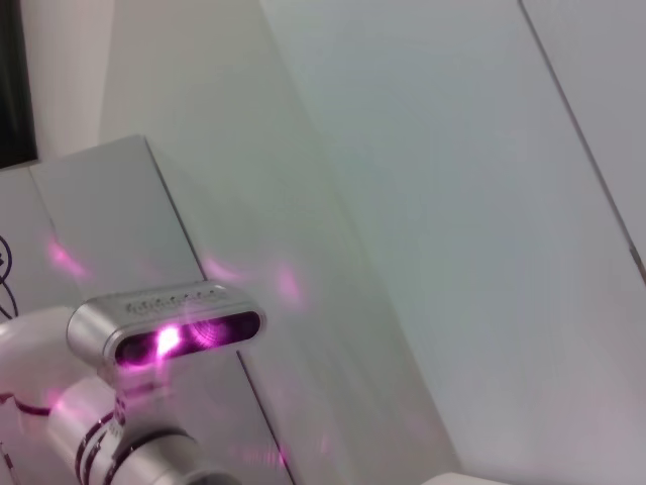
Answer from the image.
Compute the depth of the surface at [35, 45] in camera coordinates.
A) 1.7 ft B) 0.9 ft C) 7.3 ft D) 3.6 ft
C
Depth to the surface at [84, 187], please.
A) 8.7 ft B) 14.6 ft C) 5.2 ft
C
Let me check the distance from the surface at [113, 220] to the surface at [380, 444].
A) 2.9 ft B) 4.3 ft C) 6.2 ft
A
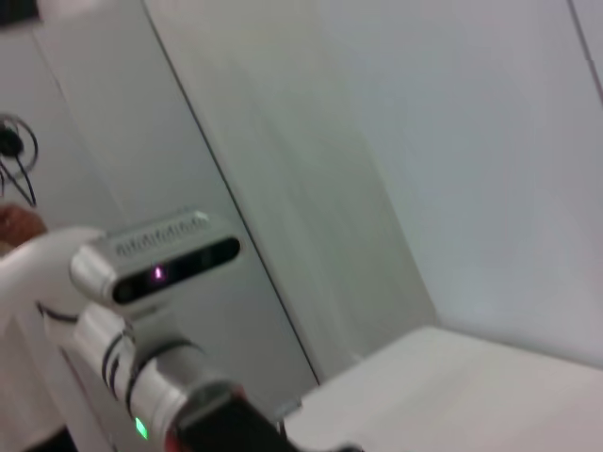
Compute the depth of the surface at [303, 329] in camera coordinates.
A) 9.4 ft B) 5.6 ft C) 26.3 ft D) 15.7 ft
B
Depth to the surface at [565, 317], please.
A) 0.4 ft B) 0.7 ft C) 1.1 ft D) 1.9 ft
D
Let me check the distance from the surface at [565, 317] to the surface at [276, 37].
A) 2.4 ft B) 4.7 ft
A
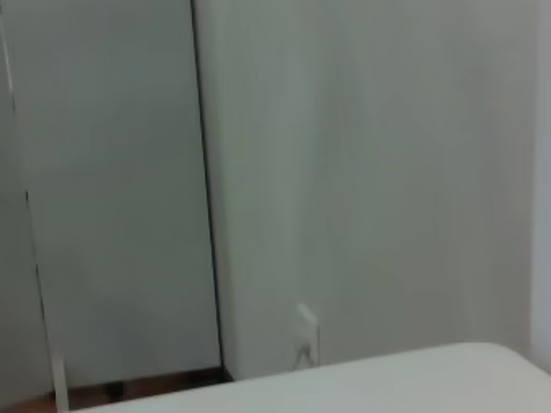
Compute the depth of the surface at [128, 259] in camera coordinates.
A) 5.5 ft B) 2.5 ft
A
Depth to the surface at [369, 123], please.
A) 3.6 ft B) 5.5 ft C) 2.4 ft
A
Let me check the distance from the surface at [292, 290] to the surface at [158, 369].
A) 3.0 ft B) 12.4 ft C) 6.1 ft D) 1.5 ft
D
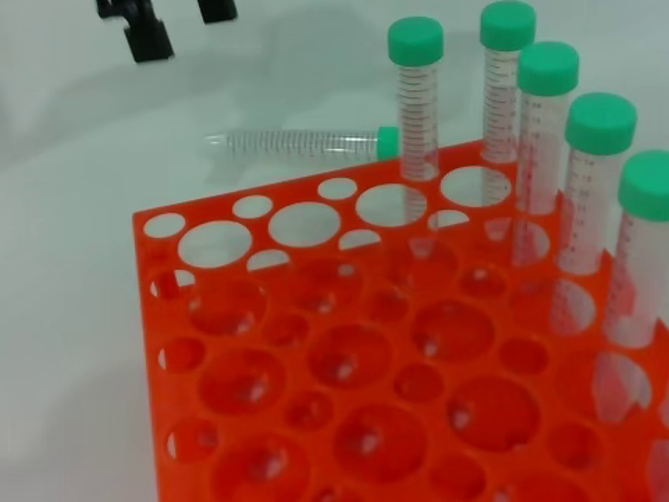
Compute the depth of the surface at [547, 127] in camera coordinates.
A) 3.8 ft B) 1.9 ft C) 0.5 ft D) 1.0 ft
D
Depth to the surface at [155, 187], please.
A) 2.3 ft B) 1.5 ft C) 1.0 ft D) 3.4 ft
B
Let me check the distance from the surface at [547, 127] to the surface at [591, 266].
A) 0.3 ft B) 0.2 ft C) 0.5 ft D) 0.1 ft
B
